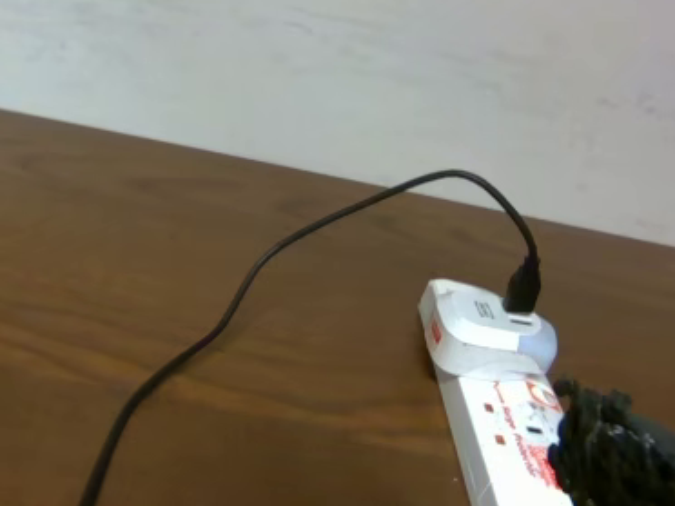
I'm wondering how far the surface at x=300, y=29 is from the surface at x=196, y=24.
0.098 metres.

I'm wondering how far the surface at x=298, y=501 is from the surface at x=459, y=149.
0.426 metres.

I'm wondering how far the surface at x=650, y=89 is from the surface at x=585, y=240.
0.151 metres.

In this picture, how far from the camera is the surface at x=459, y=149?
0.616 metres.

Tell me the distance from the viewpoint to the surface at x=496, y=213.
0.638 metres.

